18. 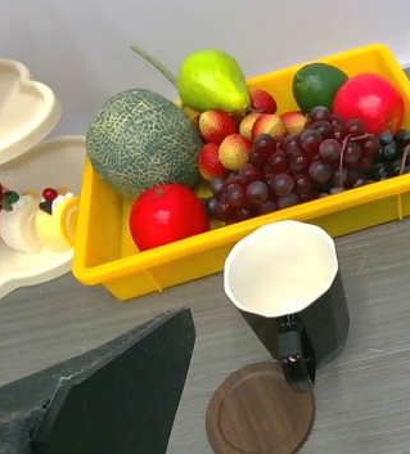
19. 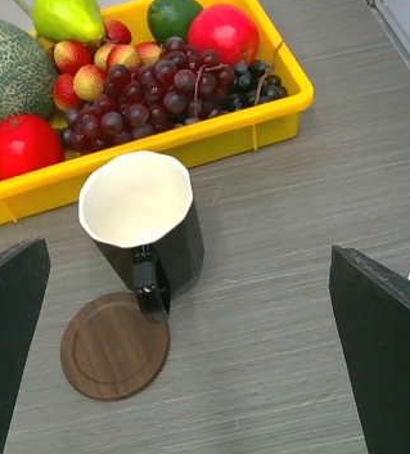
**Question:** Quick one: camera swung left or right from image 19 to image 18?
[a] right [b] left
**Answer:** b

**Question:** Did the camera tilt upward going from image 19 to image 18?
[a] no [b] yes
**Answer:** b

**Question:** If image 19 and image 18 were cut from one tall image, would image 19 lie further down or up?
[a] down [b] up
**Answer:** a

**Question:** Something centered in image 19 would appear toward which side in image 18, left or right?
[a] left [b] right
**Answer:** b

